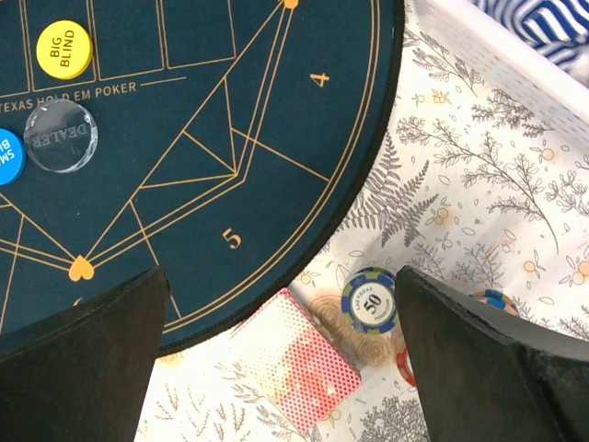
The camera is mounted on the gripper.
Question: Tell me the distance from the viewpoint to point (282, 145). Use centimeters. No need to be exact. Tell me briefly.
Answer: Measured from the camera, point (282, 145) is 33 cm away.

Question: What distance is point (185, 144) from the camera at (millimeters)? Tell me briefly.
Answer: Point (185, 144) sits 336 mm from the camera.

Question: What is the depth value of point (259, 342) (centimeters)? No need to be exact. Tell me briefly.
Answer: The estimated depth of point (259, 342) from the camera is 31 cm.

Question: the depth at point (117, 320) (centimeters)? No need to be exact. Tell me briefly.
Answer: The range from the camera to point (117, 320) is 10 cm.

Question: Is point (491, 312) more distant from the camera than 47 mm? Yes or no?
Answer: Yes

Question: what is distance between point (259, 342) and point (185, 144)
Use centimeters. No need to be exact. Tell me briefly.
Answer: The direct distance between point (259, 342) and point (185, 144) works out to 17 cm.

